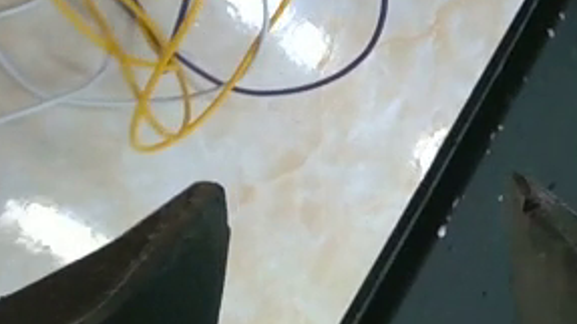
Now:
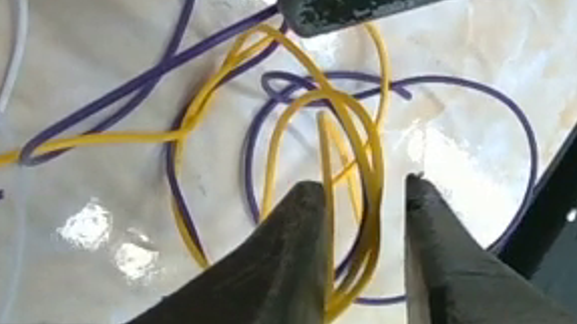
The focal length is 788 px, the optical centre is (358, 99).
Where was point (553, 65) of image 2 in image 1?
[407, 109]
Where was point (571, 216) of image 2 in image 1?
[442, 233]
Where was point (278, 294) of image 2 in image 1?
on the gripper
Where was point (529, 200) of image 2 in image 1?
[401, 222]
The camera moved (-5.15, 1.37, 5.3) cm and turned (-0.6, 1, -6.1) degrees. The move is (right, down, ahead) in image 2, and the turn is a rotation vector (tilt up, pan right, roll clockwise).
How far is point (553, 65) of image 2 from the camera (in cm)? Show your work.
In image 1: (407, 109)
Lens distortion: small
With the camera's turn undone = (407, 109) rotated by (0.6, -1, 6.1) degrees = (392, 105)
Disparity in x = 392 - 553 = -161 px
Pixels from centre = 392 - 358 = 34 px
Depth = (focal length · move right - pixels from centre · move ahead) / disparity = (788 · (-5.15) - 34 · 5.3) / (-161) = (-4058.2 - 180.2) / (-161) = -4238.4 / (-161) = 26.3 cm
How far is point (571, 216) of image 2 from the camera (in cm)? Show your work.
In image 1: (442, 233)
Lens distortion: small
With the camera's turn undone = (442, 233) rotated by (0.6, -1, 6.1) degrees = (414, 232)
Disparity in x = 414 - 571 = -157 px
Pixels from centre = 414 - 358 = 56 px
Depth = (focal length · move right - pixels from centre · move ahead) / disparity = (788 · (-5.15) - 56 · 5.3) / (-157) = (-4058.2 - 296.8) / (-157) = -4355 / (-157) = 27.7 cm
